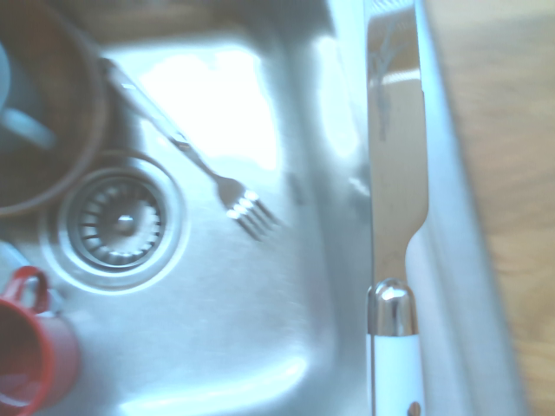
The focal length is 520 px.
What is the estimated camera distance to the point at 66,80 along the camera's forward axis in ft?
1.438

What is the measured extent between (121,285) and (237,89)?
0.190 meters

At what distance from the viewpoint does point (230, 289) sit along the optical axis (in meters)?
0.434

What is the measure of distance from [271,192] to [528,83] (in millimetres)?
237

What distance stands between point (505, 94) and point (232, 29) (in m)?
0.238

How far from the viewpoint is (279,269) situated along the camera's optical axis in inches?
17.15

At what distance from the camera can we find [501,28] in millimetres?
458

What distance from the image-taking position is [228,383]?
16.71 inches

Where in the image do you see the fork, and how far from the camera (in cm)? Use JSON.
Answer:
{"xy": [235, 203], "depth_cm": 44.2}

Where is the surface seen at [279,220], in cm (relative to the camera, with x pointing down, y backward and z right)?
(1.5, -44.0, 0.1)

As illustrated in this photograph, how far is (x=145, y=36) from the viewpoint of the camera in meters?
0.453

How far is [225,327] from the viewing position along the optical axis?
43.0cm

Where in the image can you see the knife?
(395,216)

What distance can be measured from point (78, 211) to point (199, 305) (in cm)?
12.9

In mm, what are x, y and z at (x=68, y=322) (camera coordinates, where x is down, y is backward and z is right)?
(97, -429, -170)

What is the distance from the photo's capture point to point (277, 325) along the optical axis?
0.430m
